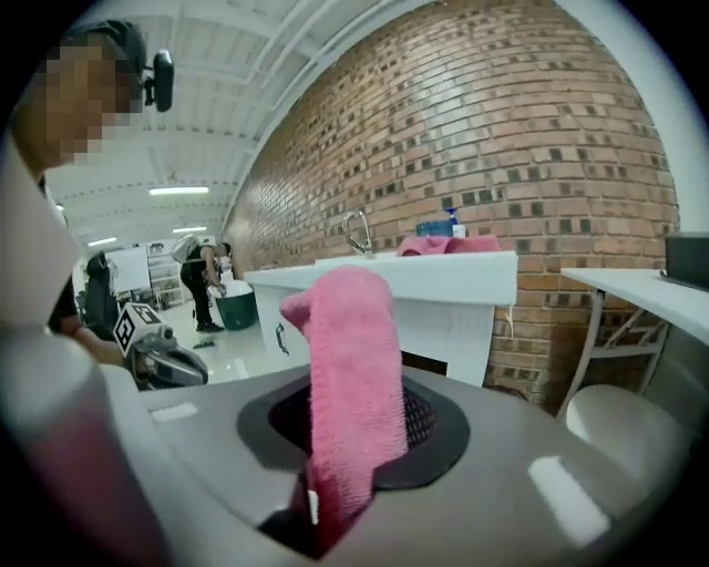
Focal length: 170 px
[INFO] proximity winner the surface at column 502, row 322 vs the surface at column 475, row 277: The surface at column 475, row 277.
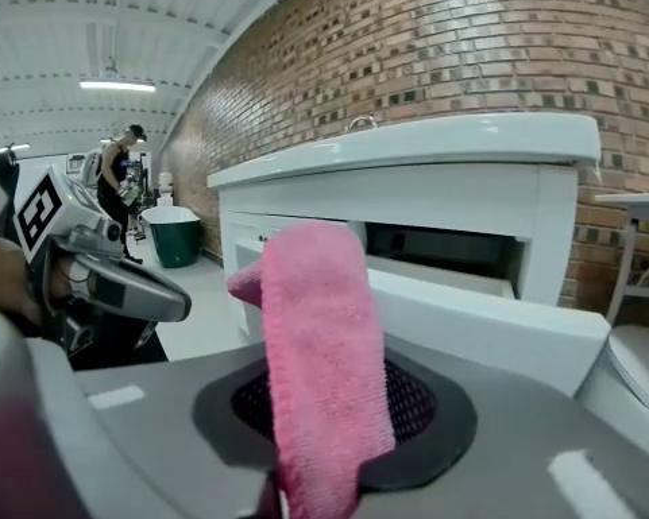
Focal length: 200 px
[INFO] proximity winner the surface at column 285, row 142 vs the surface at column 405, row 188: The surface at column 405, row 188.
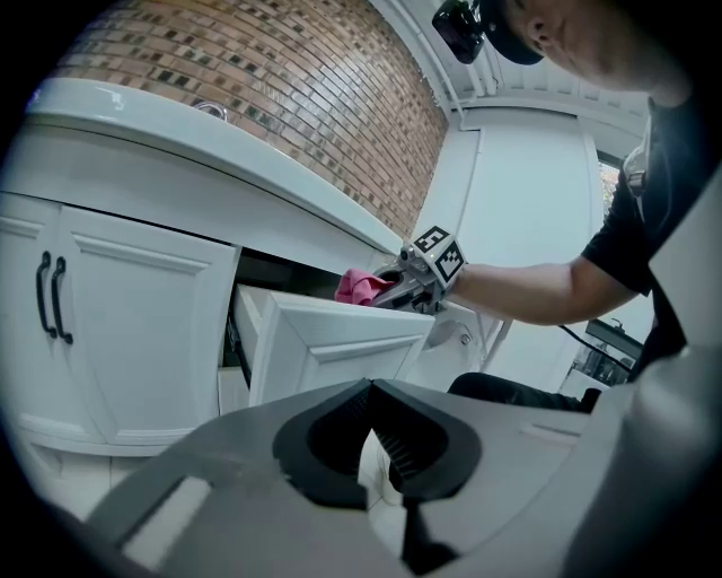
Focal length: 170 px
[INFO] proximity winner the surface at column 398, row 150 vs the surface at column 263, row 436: The surface at column 263, row 436.
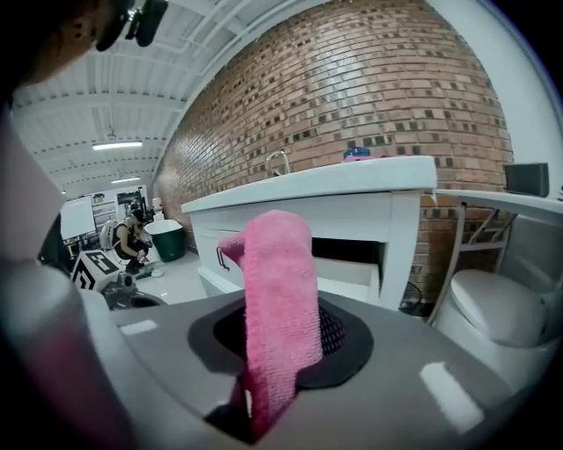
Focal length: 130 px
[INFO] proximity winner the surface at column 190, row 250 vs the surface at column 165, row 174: The surface at column 190, row 250.
